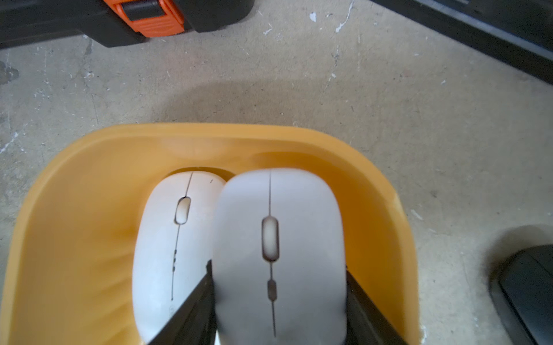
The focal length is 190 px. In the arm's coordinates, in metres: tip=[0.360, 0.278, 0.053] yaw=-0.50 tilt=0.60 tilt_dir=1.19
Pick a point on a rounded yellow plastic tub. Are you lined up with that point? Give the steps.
Rounded yellow plastic tub: at (66, 300)
Spot straight below the gripper: (276, 282)
Error right in the picture ~ -0.104 m
Error up in the picture ~ -0.009 m
Picture right, in the arm's axes = (cos(yaw), sin(yaw)) = (cos(-0.50), sin(-0.50)) = (0.878, -0.479)
Picture up, in the arm's axes = (-sin(yaw), cos(yaw)) = (0.479, 0.878)
Move = error right * picture right + error up * picture up = -0.104 * (0.878, -0.479) + (-0.009) * (0.479, 0.878) = (-0.096, 0.042) m
New position = tip + move = (0.360, 0.278) + (-0.096, 0.042) = (0.264, 0.320) m
Distance to move = sqrt((-0.096)**2 + 0.042**2) = 0.105 m
Lined up (within 0.02 m)? 0.105 >= 0.02, so no
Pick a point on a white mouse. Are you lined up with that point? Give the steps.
White mouse: at (279, 260)
Spot straight below the gripper: (276, 282)
Error right in the picture ~ 0.003 m
Error up in the picture ~ 0.017 m
Picture right, in the arm's axes = (cos(yaw), sin(yaw)) = (cos(-0.50), sin(-0.50)) = (0.878, -0.479)
Picture up, in the arm's axes = (-sin(yaw), cos(yaw)) = (0.479, 0.878)
Move = error right * picture right + error up * picture up = 0.003 * (0.878, -0.479) + 0.017 * (0.479, 0.878) = (0.011, 0.013) m
New position = tip + move = (0.360, 0.278) + (0.011, 0.013) = (0.371, 0.291) m
Distance to move = sqrt(0.011**2 + 0.013**2) = 0.017 m
Lined up (within 0.02 m)? 0.017 < 0.02, so yes
